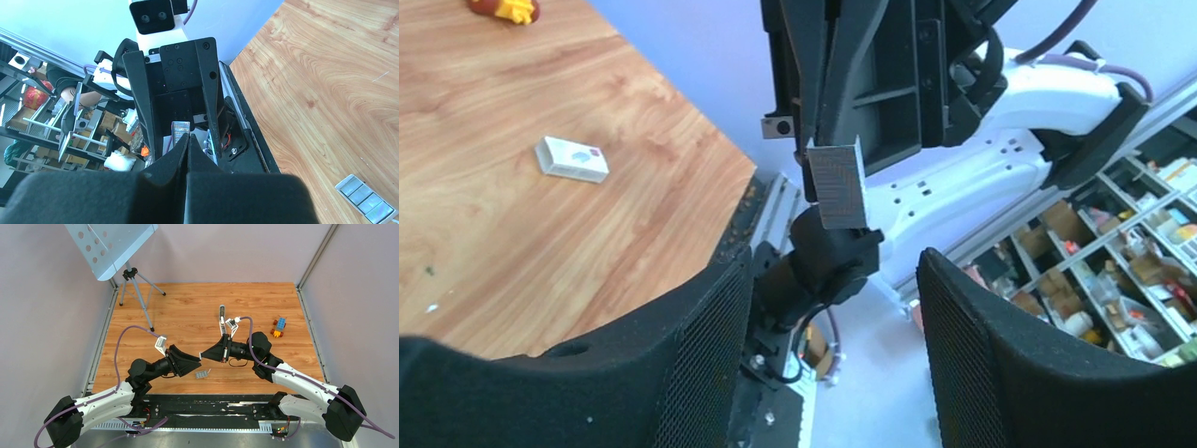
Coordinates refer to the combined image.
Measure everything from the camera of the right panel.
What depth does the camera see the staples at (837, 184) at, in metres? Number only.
0.140

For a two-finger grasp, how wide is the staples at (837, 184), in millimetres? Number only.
13

